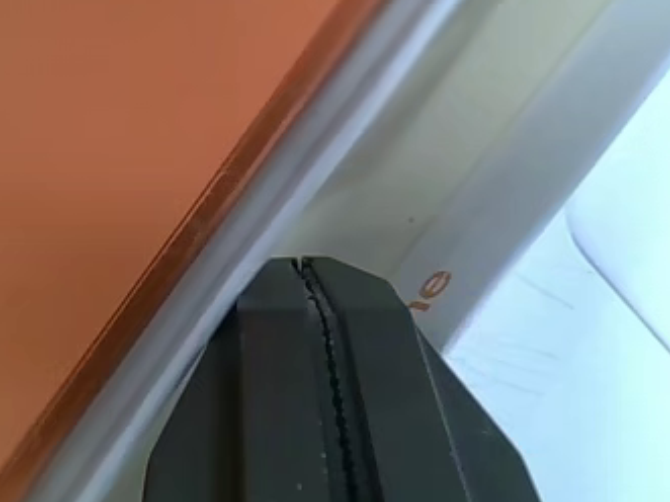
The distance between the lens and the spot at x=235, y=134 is 0.08 m.
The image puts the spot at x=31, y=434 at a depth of 0.08 m.
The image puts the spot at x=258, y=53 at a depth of 0.08 m.
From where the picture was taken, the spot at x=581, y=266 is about 0.12 m away.
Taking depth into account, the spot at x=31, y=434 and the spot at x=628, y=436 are 0.09 m apart.
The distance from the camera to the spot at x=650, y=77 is 0.11 m.
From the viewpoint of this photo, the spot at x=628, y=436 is 0.12 m away.
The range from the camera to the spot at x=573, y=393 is 0.12 m.
